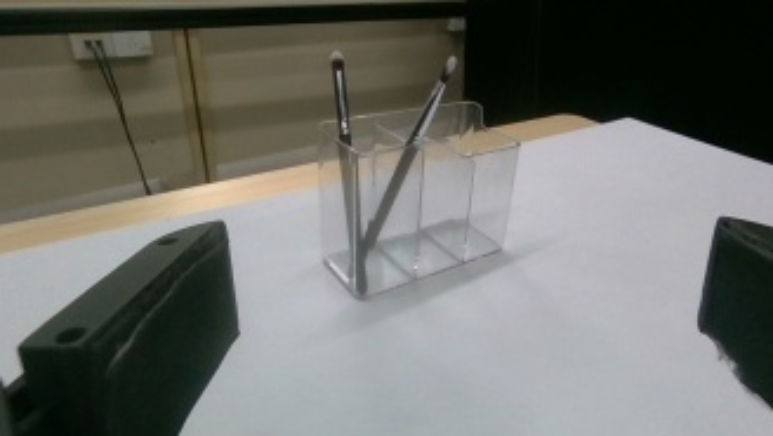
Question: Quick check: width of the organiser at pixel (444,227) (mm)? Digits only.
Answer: 132

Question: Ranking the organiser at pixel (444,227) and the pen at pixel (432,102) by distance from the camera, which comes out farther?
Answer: organiser

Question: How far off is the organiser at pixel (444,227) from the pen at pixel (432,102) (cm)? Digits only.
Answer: 8.7

